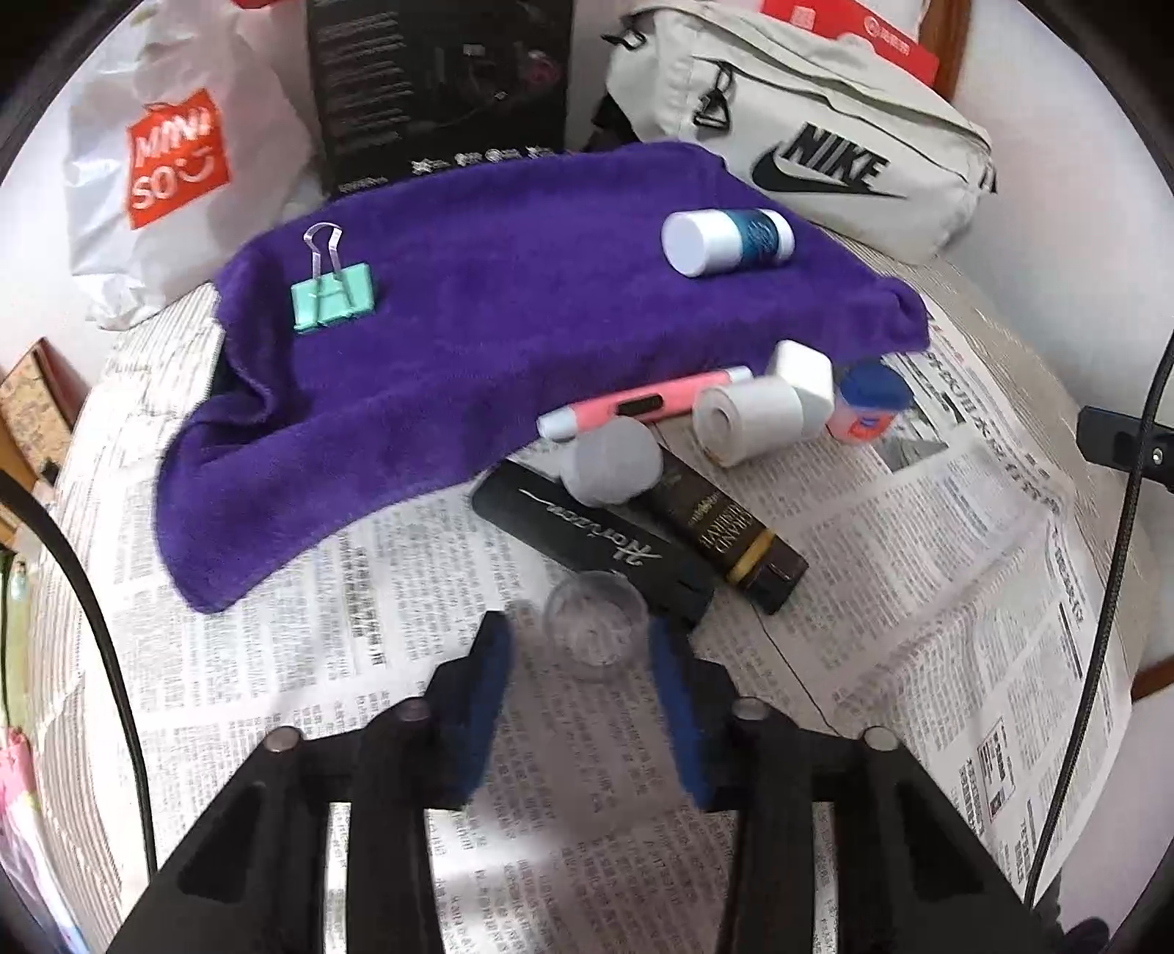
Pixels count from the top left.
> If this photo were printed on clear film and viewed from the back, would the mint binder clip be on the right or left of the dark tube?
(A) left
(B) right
(B) right
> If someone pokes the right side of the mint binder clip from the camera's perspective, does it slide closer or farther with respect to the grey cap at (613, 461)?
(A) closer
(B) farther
(B) farther
